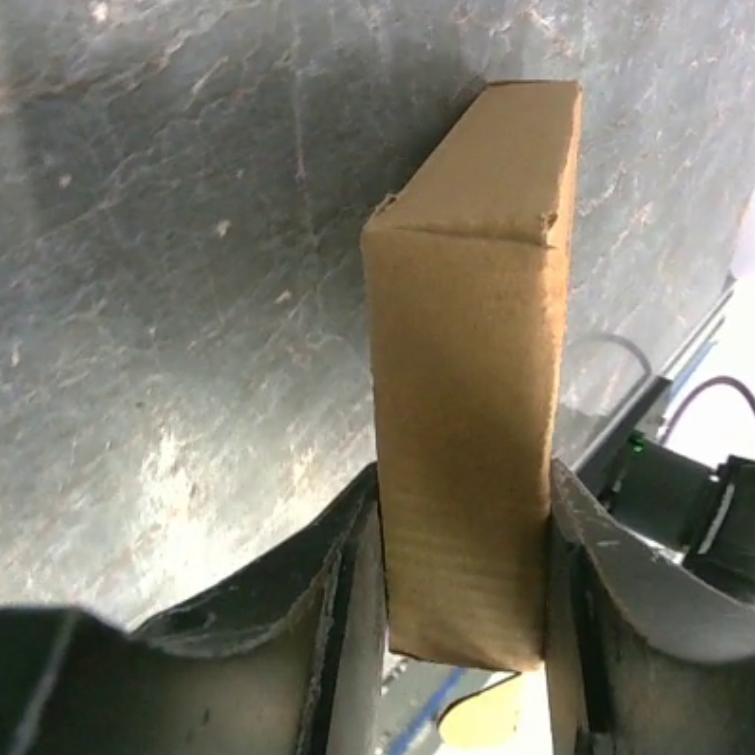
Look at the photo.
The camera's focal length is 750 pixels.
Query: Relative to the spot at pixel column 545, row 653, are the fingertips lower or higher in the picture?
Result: higher
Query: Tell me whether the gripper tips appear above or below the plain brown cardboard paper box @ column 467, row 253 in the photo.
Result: below
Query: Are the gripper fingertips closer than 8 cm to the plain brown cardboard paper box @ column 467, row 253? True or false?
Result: true
